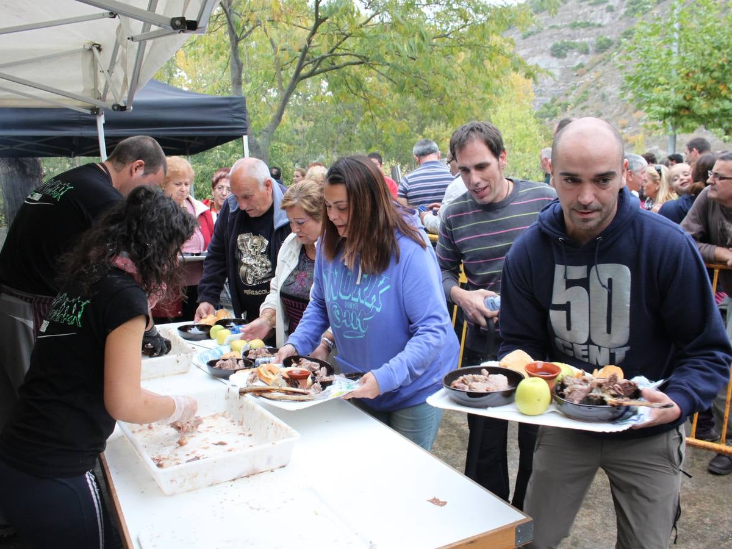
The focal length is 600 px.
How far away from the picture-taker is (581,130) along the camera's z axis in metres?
1.76

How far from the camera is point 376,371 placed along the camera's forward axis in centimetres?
223

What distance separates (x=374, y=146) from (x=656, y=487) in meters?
15.8

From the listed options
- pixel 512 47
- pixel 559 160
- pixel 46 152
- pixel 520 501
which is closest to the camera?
pixel 559 160

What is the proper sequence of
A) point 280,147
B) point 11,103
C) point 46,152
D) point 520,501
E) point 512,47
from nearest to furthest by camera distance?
point 520,501 < point 11,103 < point 46,152 < point 512,47 < point 280,147

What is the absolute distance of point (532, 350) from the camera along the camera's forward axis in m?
2.12

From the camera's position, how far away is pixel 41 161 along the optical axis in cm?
968

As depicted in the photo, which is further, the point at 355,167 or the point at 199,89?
the point at 199,89

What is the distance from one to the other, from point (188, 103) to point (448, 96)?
736 centimetres

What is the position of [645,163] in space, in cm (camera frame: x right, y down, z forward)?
(261, -104, 555)

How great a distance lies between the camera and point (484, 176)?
3136mm

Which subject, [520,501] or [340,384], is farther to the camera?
[520,501]

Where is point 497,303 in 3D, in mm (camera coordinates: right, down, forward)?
(656, 145, 2975)

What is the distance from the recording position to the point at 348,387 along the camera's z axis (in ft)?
7.46

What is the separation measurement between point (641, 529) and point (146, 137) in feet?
9.89

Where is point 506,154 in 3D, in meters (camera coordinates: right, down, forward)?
(0.79, -0.68, 3.36)

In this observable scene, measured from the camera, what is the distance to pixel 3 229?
8.16 metres

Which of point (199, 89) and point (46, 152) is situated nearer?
point (46, 152)

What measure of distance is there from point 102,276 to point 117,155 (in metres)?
1.80

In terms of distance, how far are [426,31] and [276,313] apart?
946cm

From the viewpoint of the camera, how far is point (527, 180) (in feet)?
10.8

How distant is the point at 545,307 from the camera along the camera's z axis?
2.05 m

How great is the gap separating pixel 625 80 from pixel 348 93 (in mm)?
7986
